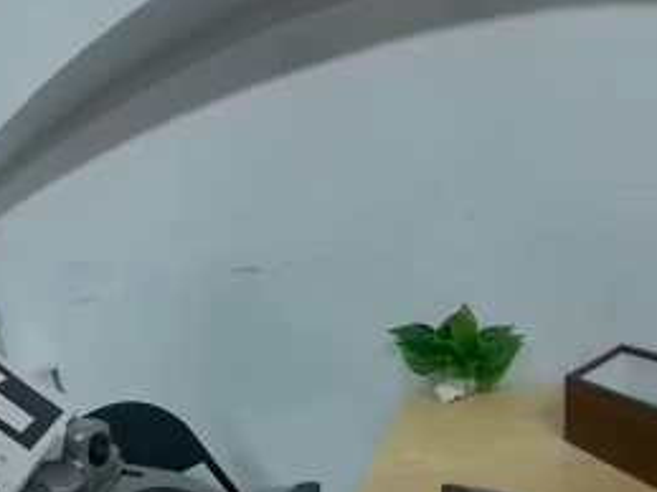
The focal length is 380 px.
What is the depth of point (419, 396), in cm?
66.5
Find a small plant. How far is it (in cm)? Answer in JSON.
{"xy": [465, 358], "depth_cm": 59.7}
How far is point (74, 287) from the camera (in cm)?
99.4
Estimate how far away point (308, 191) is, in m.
0.671
